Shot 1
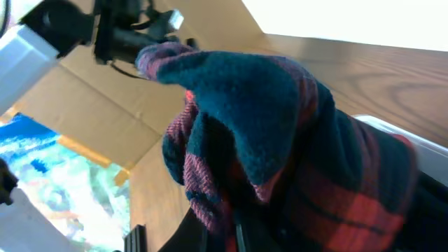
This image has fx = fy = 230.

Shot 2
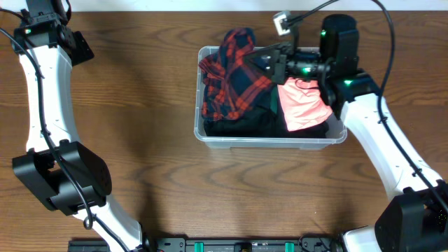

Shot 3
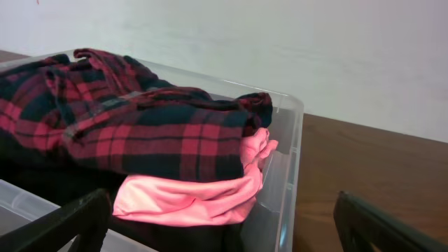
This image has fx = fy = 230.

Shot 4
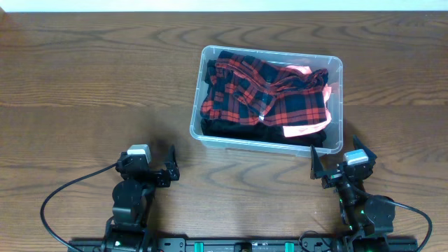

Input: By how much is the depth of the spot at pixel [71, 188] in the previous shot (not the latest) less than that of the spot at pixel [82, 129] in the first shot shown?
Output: 66 centimetres
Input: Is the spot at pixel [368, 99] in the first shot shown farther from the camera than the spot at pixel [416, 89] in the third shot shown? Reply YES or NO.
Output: NO
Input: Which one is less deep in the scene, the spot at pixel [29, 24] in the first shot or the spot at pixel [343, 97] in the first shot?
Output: The spot at pixel [29, 24] in the first shot
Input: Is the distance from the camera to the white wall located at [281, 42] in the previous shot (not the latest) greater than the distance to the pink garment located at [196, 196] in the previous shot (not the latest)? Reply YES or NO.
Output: YES
